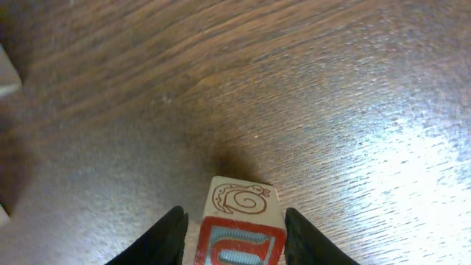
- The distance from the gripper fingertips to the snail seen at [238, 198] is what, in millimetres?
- about 8 mm
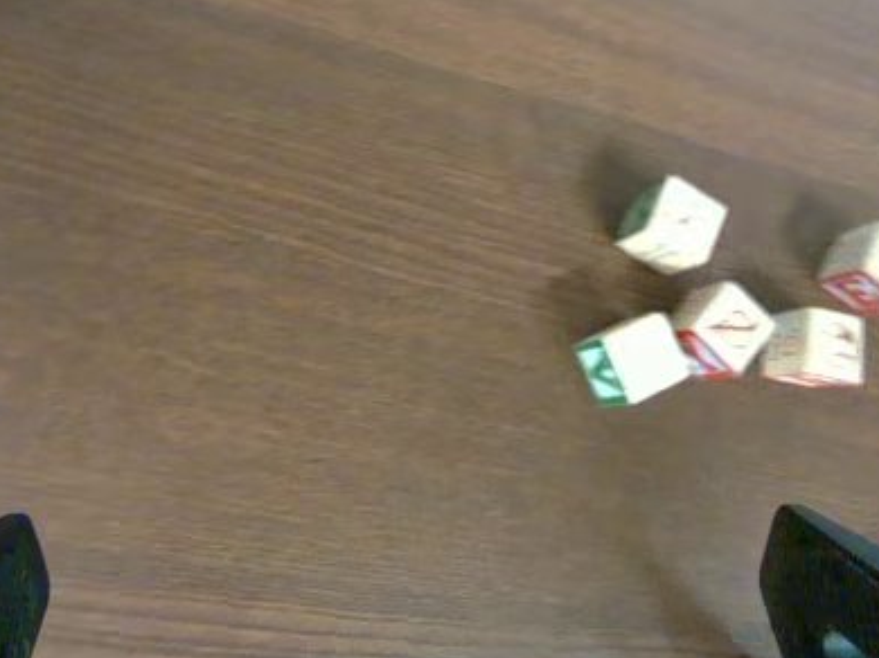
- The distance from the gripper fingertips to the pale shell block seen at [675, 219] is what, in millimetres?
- about 263 mm
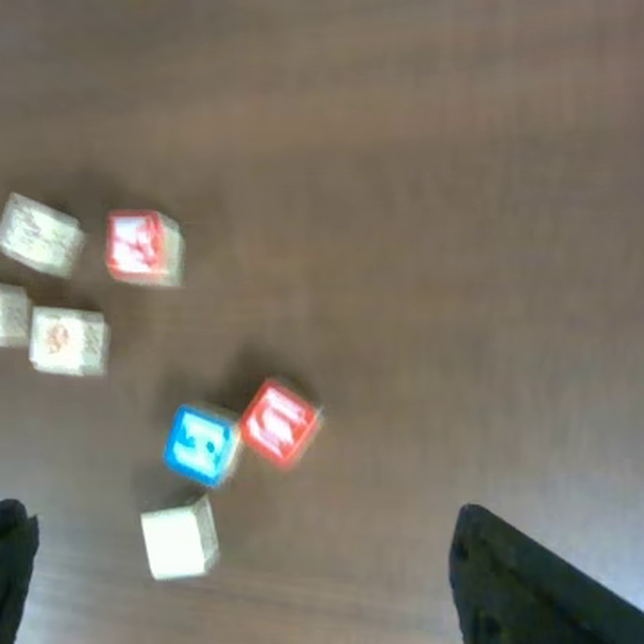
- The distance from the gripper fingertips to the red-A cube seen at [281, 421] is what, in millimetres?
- about 196 mm
